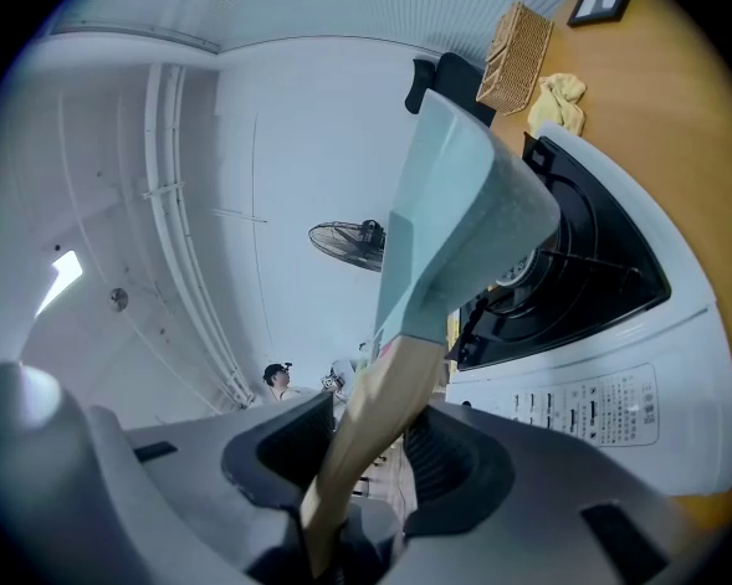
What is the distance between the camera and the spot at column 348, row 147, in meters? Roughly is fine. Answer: ~1.05 meters.
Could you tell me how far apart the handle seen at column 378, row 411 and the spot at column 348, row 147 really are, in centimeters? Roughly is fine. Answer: ~141 centimeters.
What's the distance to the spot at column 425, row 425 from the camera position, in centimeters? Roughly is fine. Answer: ~7 centimeters.
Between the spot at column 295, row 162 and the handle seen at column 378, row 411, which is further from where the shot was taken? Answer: The spot at column 295, row 162.
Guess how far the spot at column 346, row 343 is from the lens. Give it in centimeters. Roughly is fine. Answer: ~213 centimeters.
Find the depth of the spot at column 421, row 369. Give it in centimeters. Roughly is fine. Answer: ~7 centimeters.
